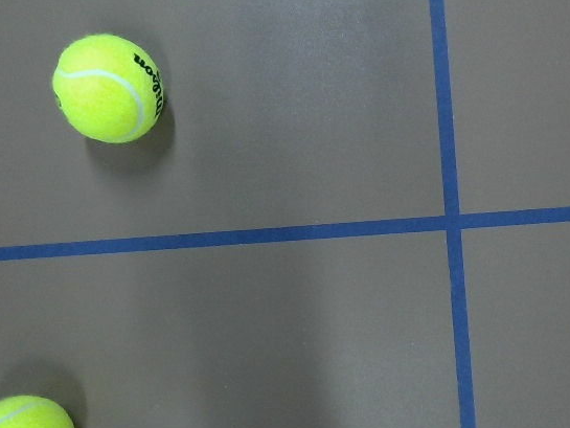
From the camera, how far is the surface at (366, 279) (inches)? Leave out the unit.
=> 13.3
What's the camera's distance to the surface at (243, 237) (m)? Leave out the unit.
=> 0.348
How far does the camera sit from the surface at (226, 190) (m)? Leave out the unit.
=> 0.350
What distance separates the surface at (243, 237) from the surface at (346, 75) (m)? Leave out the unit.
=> 0.137
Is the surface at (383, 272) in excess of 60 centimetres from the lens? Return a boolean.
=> false
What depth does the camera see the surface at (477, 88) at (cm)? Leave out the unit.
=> 33.4
